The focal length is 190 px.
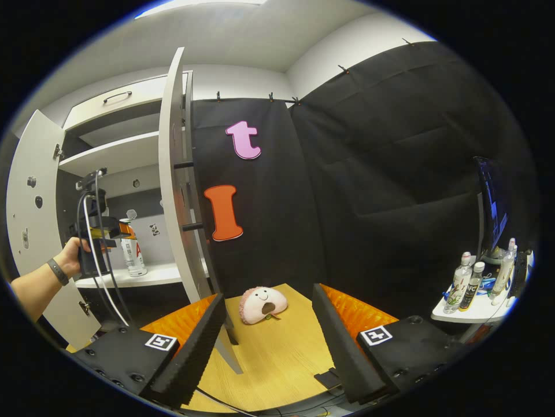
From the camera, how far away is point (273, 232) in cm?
103.5

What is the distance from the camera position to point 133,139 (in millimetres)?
364

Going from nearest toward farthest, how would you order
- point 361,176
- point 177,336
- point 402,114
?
point 177,336 → point 402,114 → point 361,176

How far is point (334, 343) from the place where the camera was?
7.5cm

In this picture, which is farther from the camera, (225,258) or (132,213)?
(225,258)

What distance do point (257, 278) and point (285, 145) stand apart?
3.024 feet

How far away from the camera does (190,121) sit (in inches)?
18.00

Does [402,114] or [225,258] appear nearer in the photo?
[402,114]

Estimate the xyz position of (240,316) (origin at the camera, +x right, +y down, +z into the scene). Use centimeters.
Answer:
(-16.4, 58.2, 72.9)

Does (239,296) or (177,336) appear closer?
(177,336)

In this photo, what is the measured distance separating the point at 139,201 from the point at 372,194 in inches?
42.37

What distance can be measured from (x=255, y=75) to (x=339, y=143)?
151.8 cm

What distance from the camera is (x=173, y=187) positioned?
8.57 inches

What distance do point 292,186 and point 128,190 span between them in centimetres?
88.2

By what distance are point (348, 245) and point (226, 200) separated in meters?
0.713

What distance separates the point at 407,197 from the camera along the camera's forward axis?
66.4cm

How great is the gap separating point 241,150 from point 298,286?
99.6 cm

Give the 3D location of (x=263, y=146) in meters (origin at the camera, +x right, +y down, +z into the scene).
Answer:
(-0.077, -0.425, 1.057)

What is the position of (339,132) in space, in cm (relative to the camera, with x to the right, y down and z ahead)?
(34.5, -46.8, 90.3)

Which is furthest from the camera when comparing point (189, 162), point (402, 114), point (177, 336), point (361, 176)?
point (361, 176)

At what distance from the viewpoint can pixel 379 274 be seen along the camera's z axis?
778 millimetres

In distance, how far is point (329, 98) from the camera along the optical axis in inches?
34.90

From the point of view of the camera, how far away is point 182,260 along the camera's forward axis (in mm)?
207
